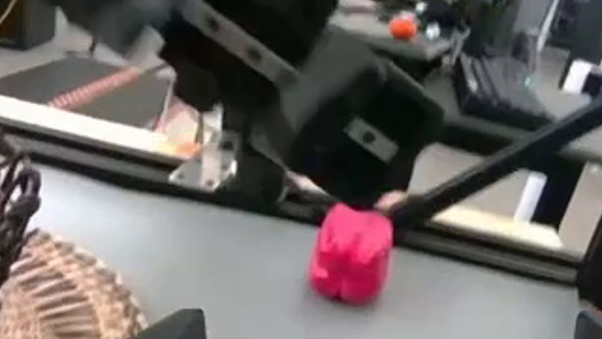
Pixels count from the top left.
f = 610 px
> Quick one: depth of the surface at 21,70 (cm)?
~360.9 centimetres.
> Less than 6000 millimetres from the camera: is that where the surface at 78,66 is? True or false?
True.
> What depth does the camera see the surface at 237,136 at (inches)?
~24.8 inches.
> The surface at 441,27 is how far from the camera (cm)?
~126.7 centimetres.
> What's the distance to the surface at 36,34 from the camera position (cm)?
~412.1 centimetres.
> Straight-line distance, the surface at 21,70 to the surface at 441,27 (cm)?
~300.4 centimetres.
